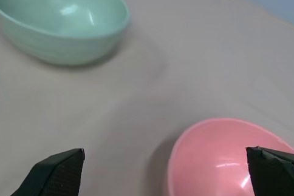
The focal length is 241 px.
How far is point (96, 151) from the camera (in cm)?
21.2
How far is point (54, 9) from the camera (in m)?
0.304
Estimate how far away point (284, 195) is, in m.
0.072
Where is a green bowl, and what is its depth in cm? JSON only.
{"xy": [58, 21], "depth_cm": 29.8}
